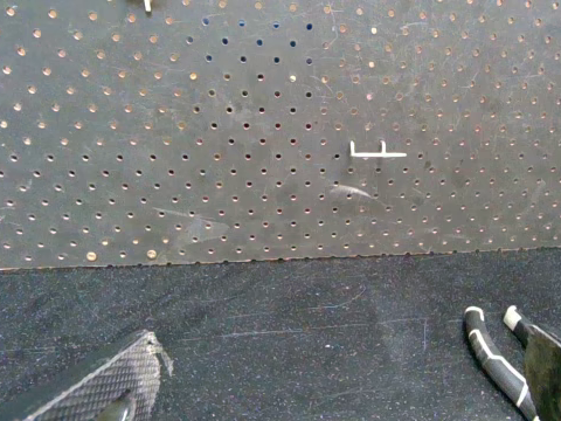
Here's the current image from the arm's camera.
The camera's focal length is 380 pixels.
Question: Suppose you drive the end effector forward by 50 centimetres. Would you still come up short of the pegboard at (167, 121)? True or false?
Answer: false

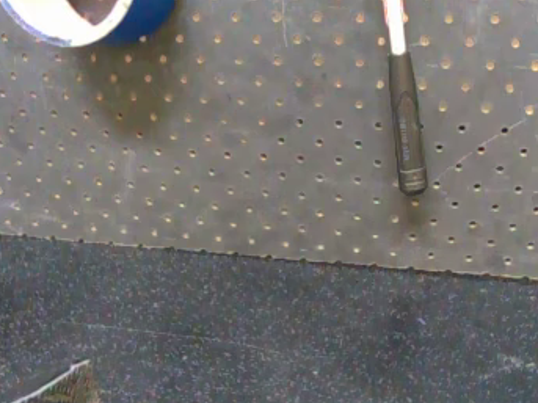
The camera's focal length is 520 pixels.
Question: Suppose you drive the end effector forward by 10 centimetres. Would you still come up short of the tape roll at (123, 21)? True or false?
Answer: true

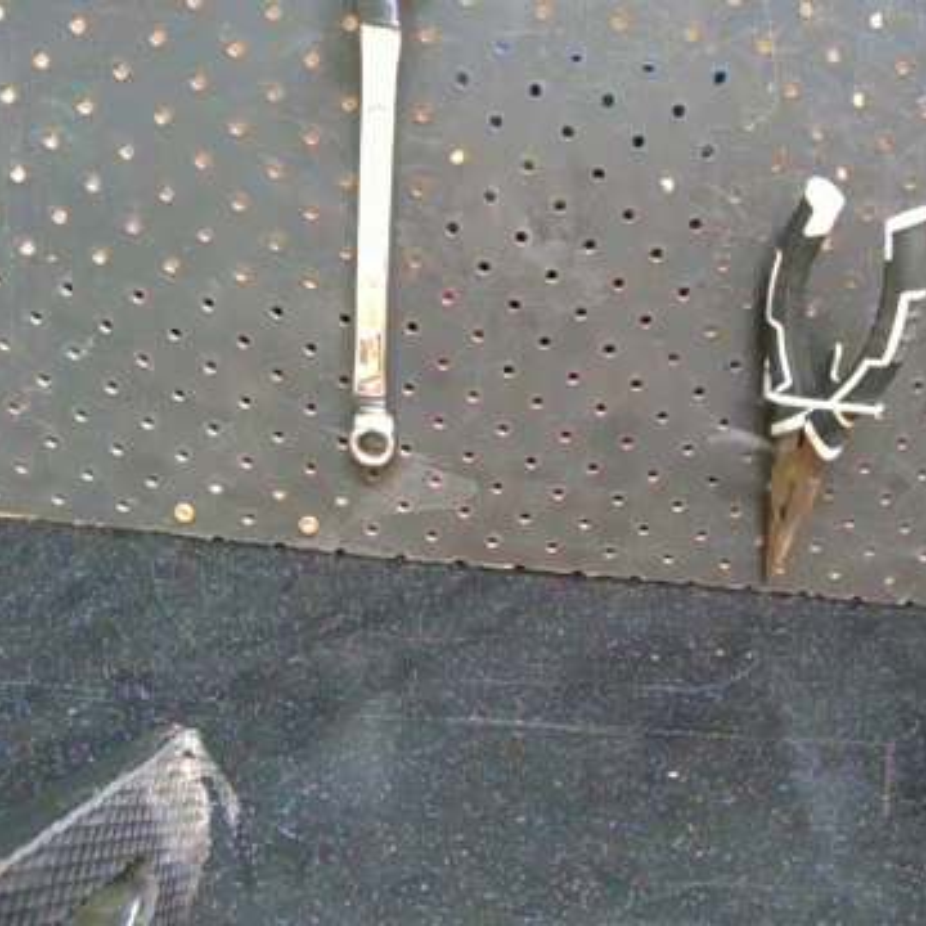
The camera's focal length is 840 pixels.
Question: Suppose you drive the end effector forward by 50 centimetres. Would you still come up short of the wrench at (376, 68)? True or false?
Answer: false

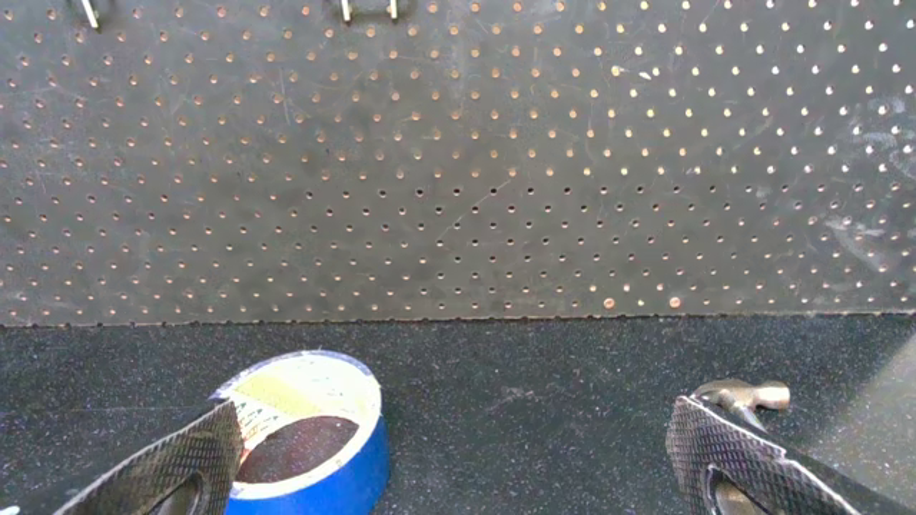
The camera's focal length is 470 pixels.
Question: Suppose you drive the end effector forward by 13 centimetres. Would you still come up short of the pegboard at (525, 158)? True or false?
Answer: true

